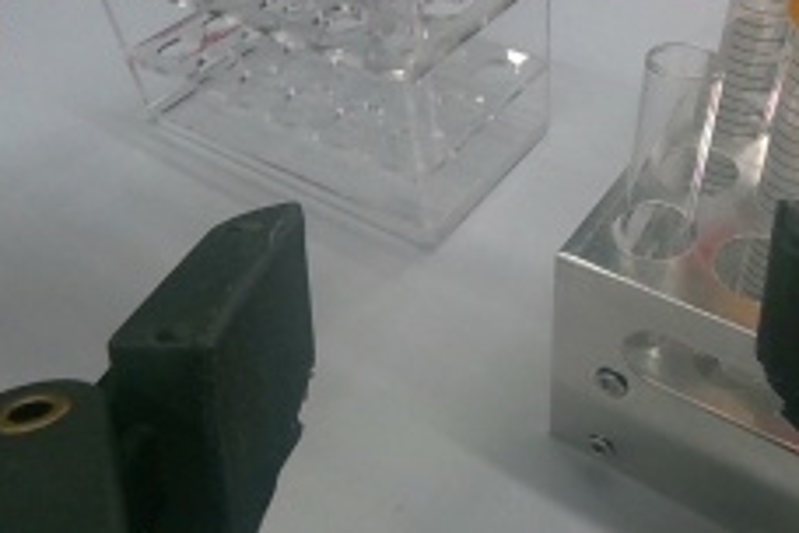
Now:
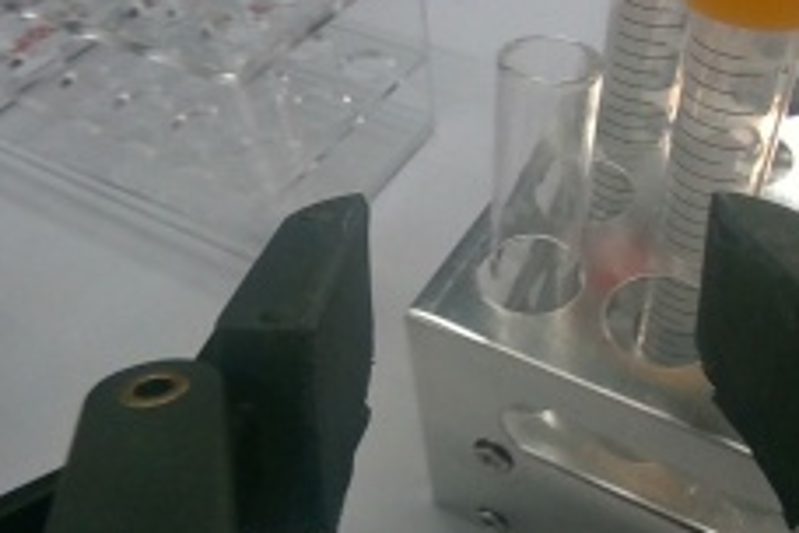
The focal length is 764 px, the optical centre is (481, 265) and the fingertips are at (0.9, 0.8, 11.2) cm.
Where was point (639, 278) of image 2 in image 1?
[739, 238]
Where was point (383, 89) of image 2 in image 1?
[510, 93]
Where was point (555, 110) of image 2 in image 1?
[682, 102]
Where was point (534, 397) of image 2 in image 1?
[655, 326]
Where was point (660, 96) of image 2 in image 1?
[761, 97]
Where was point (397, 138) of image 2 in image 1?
[517, 135]
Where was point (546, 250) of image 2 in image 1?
[665, 213]
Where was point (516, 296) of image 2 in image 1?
[642, 246]
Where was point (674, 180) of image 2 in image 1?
[773, 161]
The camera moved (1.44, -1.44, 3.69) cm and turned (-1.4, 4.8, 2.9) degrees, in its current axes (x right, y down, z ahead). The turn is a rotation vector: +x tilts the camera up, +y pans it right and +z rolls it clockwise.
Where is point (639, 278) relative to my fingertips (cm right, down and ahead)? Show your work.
Same point in image 1: (739, 238)
Lens distortion: small
Without the rotation = (739, 238) rotated by (1.4, -4.8, -2.9) degrees = (668, 209)
Parallax in y = 209 - 278 = -69 px
Pixels from centre = 209 - 265 = -56 px
Depth = (focal length * move down - pixels from centre * move ahead) / parallax = (764 * (-1.44) - (-56) * 3.69) / (-69) = (-1100.16 - (-206.64)) / (-69) = -893.52 / (-69) = 12.9 cm
Right of the camera = (x - centre x) * depth / focal length = (639 - 481) * 12.9 / 764 = 2.7 cm
Down from the camera = (y - centre y) * depth / focal length = (278 - 265) * 12.9 / 764 = 0.2 cm
Offset = (right, down, depth) - fingertips = (2.7, 0.2, 12.9) - (0.9, 0.8, 11.2) = (1.8, -0.6, 1.7) cm
Would closing now pinch that exact spot? no
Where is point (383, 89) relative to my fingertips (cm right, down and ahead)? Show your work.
Same point in image 1: (510, 93)
Lens distortion: small
Without the rotation = (510, 93) rotated by (1.4, -4.8, -2.9) degrees = (437, 73)
Parallax in x = 437 - 383 = 54 px
Pixels from centre = 437 - 481 = -44 px
Depth = (focal length * move right - pixels from centre * move ahead) / parallax = (764 * 1.44 - (-44) * 3.69) / 54 = (1100.16 - (-162.36)) / 54 = 1262.52 / 54 = 23.4 cm
Right of the camera = (x - centre x) * depth / focal length = (383 - 481) * 23.4 / 764 = -3.0 cm
Down from the camera = (y - centre y) * depth / focal length = (89 - 265) * 23.4 / 764 = -5.4 cm
Offset = (right, down, depth) - fingertips = (-3.0, -5.4, 23.4) - (0.9, 0.8, 11.2) = (-3.9, -6.2, 12.2) cm
Would closing now pinch that exact spot? no
